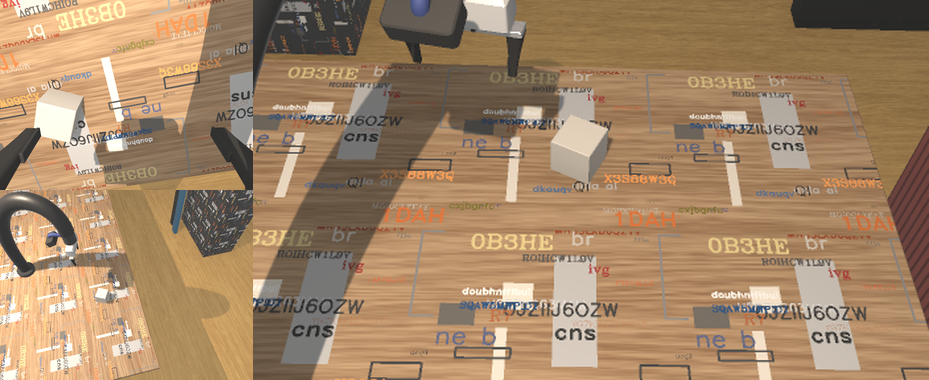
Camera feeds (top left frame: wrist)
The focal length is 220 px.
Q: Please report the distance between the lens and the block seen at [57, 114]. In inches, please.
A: 10.8 in from the camera.
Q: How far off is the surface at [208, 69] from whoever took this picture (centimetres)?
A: 30.0 cm from the camera.
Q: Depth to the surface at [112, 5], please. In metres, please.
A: It's roughly 0.271 m from the lens.
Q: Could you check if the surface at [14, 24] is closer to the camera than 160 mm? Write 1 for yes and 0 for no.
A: 0
